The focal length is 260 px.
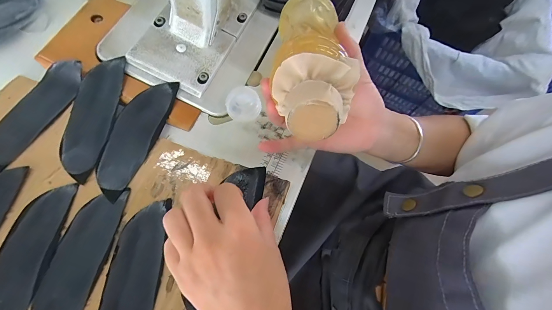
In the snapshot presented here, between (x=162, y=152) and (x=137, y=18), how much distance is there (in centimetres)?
18.5

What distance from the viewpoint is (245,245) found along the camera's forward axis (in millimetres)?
174

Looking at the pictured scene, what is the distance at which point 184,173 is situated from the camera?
0.288 meters

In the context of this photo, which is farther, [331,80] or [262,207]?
[262,207]

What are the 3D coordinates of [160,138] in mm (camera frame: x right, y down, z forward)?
(-134, -19, 300)

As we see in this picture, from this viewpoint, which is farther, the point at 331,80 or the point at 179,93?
the point at 179,93

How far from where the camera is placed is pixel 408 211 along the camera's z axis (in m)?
0.280

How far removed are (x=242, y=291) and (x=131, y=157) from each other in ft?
0.669

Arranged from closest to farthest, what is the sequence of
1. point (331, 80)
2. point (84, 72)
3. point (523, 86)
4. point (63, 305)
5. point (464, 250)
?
1. point (331, 80)
2. point (464, 250)
3. point (63, 305)
4. point (84, 72)
5. point (523, 86)

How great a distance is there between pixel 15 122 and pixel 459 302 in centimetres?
46.0

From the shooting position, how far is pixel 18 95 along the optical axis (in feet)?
0.990

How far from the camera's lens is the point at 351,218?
0.416 meters

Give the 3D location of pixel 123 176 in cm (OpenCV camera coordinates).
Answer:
(-16.6, 2.3, 27.9)

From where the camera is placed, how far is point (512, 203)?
20.6 cm

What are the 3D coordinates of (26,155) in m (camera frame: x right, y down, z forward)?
(-0.267, 0.001, 0.276)

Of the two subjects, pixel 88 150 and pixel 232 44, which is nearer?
pixel 88 150

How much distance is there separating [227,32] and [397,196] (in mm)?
300

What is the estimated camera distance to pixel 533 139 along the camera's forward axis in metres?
0.220

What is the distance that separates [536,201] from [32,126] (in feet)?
1.569

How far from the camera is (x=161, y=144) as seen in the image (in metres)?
0.298

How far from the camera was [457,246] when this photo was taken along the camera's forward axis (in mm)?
206

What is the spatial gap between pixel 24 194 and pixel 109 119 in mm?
111

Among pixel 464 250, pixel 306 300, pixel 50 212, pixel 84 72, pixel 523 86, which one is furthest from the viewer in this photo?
pixel 523 86
